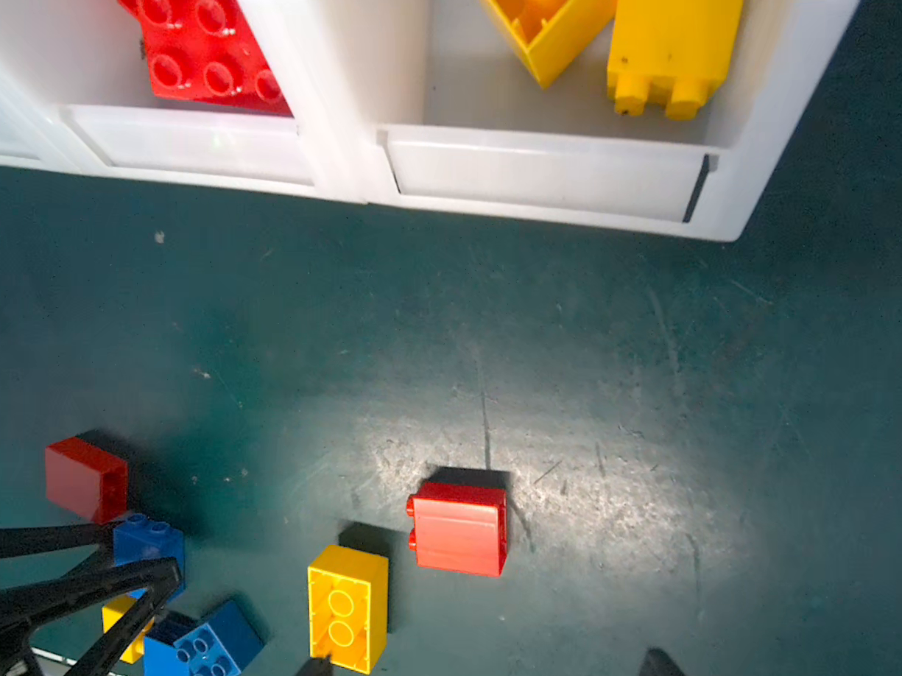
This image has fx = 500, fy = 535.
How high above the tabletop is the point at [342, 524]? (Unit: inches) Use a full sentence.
Measured up from the tabletop, the point at [342, 524] is at 0.0 inches.

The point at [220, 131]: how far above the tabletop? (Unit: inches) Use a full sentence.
Measured up from the tabletop, the point at [220, 131] is at 1.7 inches.

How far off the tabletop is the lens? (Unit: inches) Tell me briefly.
The camera is 7.7 inches above the tabletop.

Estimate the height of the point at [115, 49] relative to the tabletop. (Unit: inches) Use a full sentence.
Measured up from the tabletop, the point at [115, 49] is at 0.9 inches.

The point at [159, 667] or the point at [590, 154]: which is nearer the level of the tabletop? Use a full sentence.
Of the point at [159, 667] and the point at [590, 154], the point at [159, 667] is lower.

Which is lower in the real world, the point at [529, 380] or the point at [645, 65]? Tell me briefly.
The one that's lower is the point at [529, 380].

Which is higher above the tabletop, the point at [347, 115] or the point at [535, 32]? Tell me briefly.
The one that's higher is the point at [347, 115].

